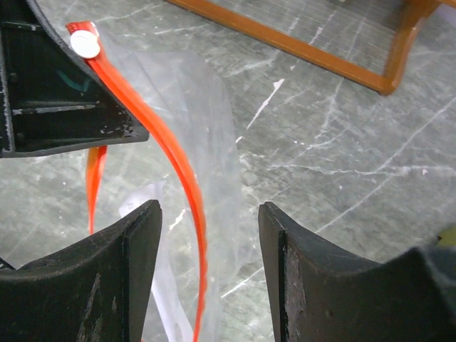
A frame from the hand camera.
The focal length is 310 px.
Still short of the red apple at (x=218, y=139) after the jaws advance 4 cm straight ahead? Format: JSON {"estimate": null}
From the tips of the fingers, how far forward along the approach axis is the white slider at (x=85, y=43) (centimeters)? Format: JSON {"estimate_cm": 7.3}
